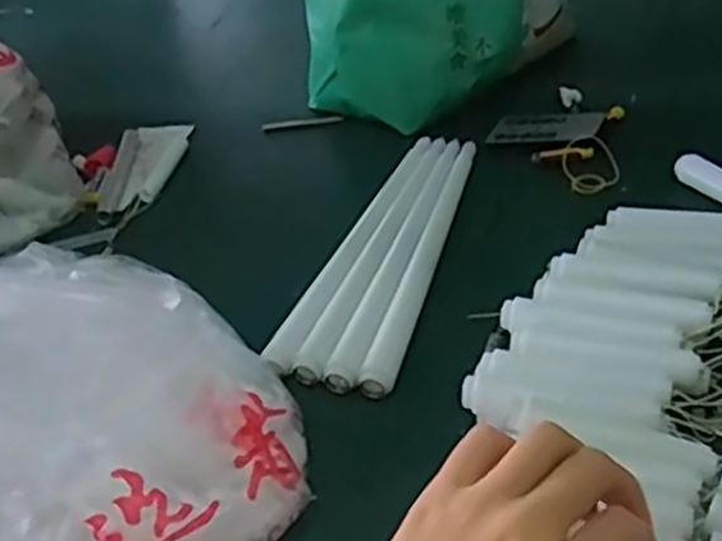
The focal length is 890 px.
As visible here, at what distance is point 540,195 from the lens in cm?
58.8

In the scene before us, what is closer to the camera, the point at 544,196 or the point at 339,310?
the point at 339,310

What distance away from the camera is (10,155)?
0.672 m

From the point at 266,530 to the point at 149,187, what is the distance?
368 millimetres

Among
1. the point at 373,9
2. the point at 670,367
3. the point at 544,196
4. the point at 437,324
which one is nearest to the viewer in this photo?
the point at 670,367

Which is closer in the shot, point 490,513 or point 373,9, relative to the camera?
point 490,513

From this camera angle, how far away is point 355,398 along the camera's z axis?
1.578ft

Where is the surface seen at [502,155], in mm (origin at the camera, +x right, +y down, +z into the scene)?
(102, -83, 635)

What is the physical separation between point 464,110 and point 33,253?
13.18 inches

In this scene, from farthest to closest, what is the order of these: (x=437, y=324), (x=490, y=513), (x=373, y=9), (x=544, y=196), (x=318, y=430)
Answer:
1. (x=373, y=9)
2. (x=544, y=196)
3. (x=437, y=324)
4. (x=318, y=430)
5. (x=490, y=513)

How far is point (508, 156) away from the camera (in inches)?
24.94

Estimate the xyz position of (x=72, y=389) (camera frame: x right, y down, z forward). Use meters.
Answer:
(-0.137, 0.056, 0.424)

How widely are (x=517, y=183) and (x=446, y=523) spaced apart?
1.143 feet

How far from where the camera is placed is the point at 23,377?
0.414 m

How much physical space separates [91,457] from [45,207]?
0.986 ft

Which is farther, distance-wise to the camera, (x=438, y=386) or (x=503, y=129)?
(x=503, y=129)

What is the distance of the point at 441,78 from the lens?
0.665 meters

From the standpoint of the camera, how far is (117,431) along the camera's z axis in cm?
43.2

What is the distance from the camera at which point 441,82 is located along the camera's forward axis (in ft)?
2.188

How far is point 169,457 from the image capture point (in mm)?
433

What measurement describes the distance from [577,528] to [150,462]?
22.1cm

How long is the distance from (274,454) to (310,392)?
7.3 cm

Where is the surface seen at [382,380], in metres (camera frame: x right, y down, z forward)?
(0.011, 0.059, 0.474)
